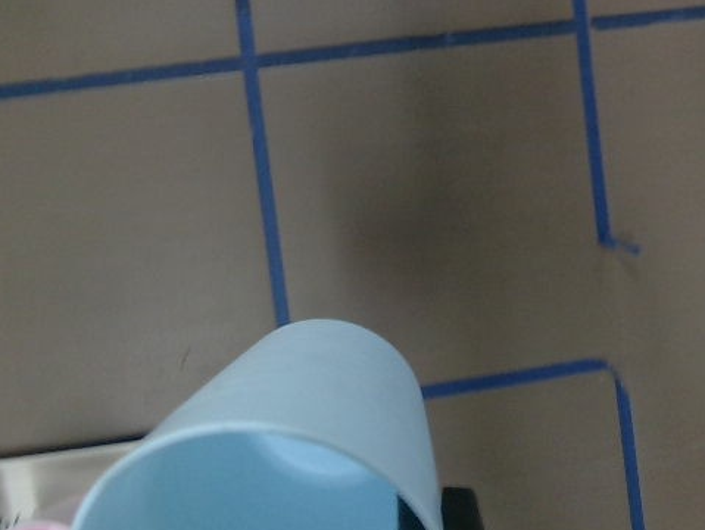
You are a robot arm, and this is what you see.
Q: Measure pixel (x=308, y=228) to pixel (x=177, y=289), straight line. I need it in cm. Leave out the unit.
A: 10.0
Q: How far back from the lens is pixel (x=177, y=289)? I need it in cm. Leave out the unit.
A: 48.1
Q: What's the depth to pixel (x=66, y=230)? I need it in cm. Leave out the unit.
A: 47.9
